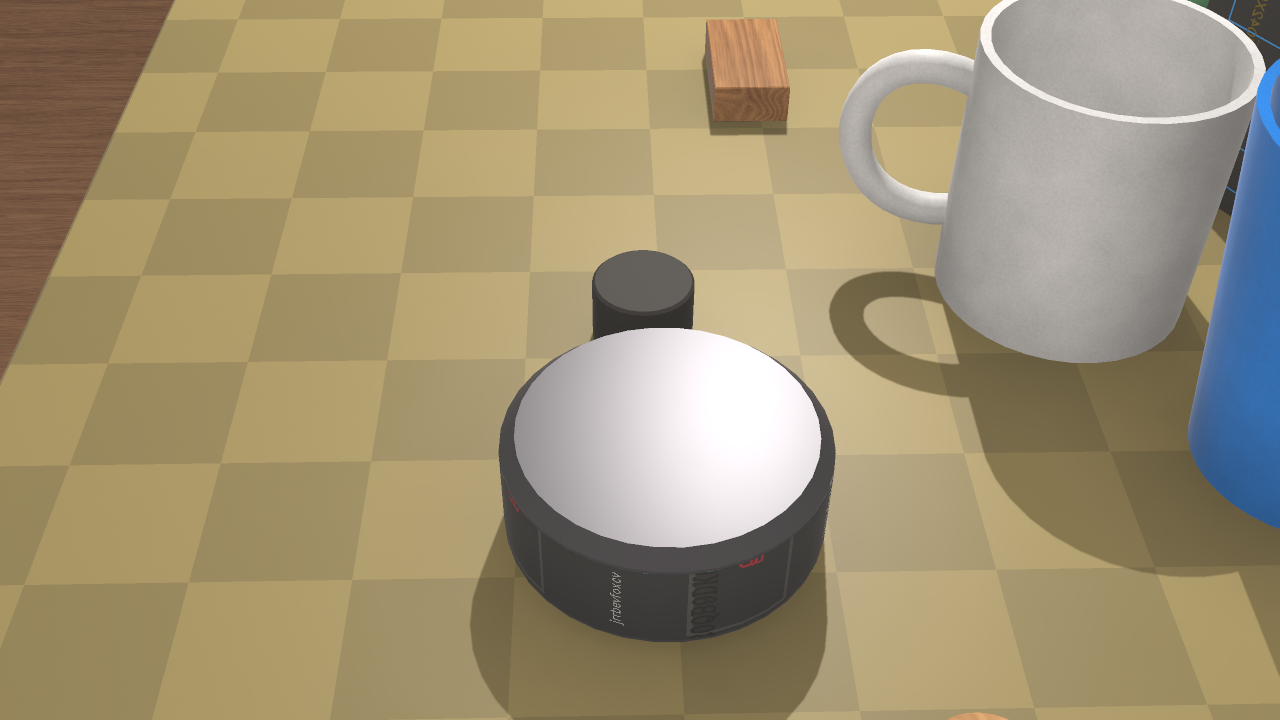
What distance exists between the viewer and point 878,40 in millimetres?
559

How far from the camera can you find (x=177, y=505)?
372mm

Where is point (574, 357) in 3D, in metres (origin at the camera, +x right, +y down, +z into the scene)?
(-0.017, -0.001, 0.365)

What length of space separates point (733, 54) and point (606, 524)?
25.4 cm

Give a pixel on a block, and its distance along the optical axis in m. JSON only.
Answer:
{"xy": [746, 70], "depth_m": 0.512}

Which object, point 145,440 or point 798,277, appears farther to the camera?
point 798,277

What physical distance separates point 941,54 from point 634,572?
0.609ft

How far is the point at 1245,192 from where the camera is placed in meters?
0.333

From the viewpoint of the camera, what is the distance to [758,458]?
339 millimetres

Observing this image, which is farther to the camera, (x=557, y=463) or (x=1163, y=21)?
(x=1163, y=21)

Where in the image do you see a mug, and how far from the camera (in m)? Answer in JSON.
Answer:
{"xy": [1069, 181], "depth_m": 0.377}

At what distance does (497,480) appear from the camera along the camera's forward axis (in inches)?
14.95

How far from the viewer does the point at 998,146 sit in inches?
15.30

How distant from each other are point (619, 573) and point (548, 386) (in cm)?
5.9

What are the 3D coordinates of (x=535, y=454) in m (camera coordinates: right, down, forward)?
(-0.026, 0.023, 0.339)

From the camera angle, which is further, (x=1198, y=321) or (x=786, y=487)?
(x=1198, y=321)

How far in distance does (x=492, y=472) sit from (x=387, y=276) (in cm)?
9.5

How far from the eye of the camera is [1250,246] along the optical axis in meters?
0.333

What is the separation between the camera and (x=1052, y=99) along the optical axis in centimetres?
36.8
